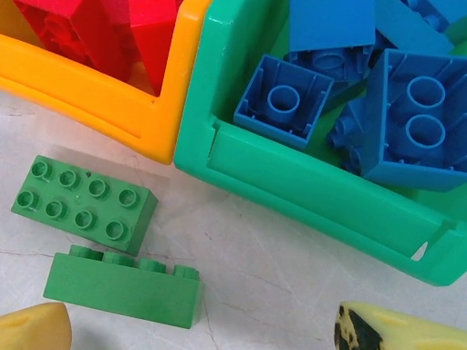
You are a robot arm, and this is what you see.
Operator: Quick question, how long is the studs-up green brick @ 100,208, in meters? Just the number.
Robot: 0.065
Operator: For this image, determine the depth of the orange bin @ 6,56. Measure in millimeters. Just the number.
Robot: 171
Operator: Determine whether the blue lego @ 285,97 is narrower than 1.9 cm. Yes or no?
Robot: no
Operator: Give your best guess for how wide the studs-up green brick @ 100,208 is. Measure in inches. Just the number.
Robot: 1.2
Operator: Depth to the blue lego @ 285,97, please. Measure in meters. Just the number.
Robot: 0.153
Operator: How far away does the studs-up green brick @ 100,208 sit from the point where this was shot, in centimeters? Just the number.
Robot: 17.0
